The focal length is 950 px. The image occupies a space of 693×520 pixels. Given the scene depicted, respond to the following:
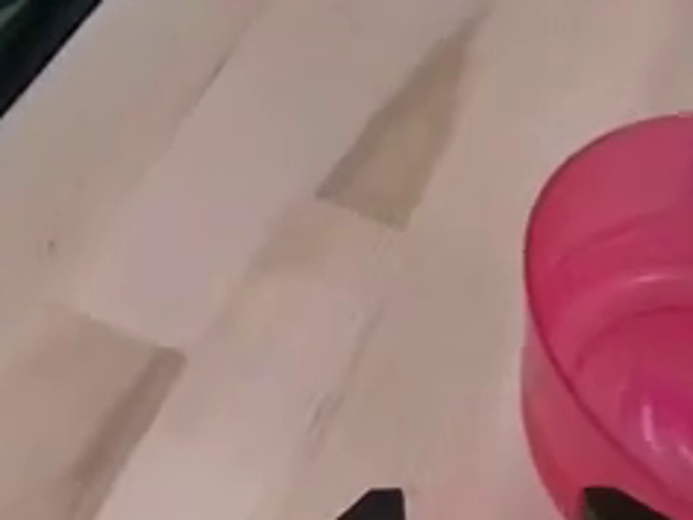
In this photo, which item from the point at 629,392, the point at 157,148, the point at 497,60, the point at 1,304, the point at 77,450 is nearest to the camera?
the point at 629,392

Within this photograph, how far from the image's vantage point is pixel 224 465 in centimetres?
25.8

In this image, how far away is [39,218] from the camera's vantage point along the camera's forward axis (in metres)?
0.30

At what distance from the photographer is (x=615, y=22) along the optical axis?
1.236 feet

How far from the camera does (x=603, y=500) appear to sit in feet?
0.32

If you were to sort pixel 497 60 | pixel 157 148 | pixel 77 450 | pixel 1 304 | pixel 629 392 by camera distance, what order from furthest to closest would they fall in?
pixel 497 60, pixel 157 148, pixel 1 304, pixel 77 450, pixel 629 392

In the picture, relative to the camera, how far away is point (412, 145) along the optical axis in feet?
1.08

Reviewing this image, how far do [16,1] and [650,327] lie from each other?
23.8 centimetres

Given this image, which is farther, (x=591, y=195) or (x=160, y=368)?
(x=160, y=368)

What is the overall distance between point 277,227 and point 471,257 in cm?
6.2

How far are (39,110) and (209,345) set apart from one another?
10.4 centimetres

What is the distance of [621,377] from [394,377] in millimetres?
86

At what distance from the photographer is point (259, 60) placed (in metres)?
0.35

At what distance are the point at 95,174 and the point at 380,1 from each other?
0.13 metres

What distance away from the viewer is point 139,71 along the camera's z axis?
339mm

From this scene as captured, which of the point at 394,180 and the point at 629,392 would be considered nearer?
the point at 629,392

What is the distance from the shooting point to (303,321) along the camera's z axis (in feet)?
0.94

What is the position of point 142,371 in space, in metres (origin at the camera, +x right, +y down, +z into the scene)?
(-0.057, 0.032, 0.273)

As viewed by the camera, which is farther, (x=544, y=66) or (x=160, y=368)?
(x=544, y=66)

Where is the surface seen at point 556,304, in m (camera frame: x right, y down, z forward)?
(0.046, 0.010, 0.204)

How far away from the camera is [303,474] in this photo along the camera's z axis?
0.26 meters

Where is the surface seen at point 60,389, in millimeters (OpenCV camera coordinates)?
(-79, 36, 268)

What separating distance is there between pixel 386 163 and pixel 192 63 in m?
0.08
